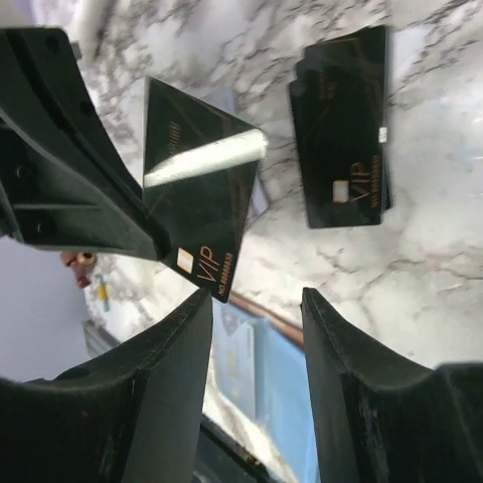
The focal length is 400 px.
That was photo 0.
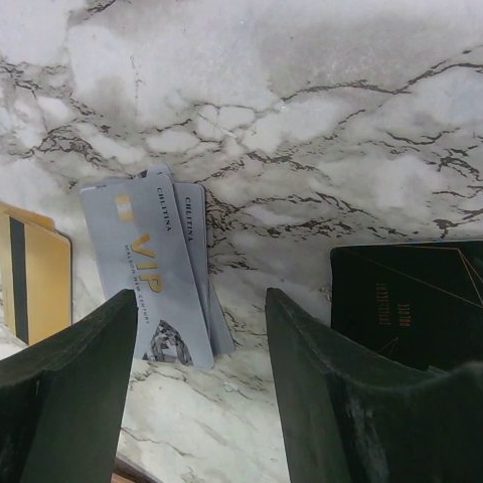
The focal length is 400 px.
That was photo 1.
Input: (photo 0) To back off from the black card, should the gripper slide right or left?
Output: Left.
